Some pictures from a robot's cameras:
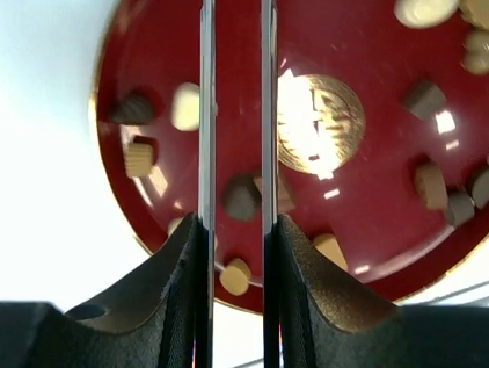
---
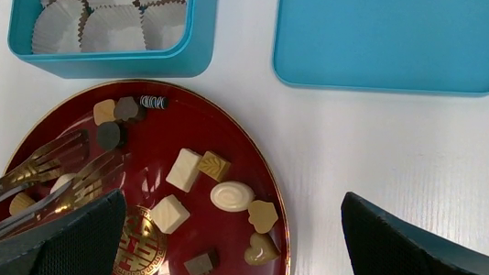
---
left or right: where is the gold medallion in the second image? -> Left
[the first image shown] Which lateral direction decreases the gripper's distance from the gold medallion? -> Right
